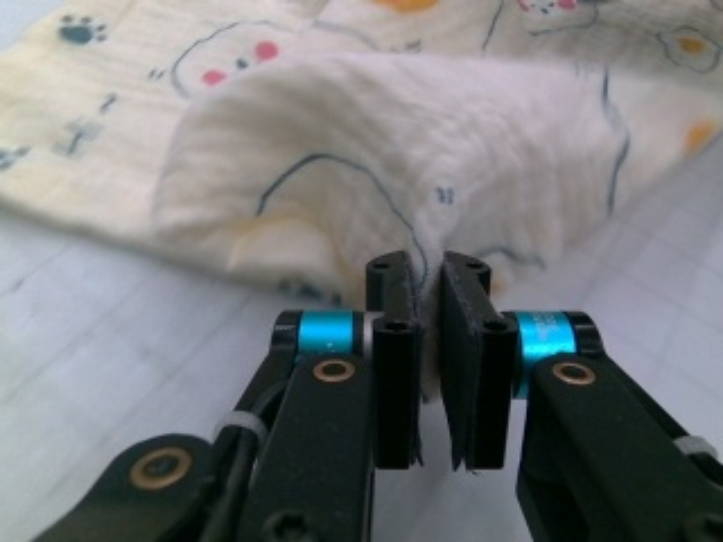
### please estimate depth for the point at (355, 240)
about 4.1 inches

### Judging by depth only, is the cloth at (382, 147) nearer to the viewer than the point at (685, 290)? Return a boolean.
true

### quick check: the point at (66, 470) or the point at (570, 418) closer to cam?
the point at (570, 418)

### is the point at (25, 479) behind the point at (114, 93) depth-wise
Return a boolean.
false

### Roughly how far is the cloth at (382, 147) from the point at (685, 290) in the actual scene?
about 4.1 inches

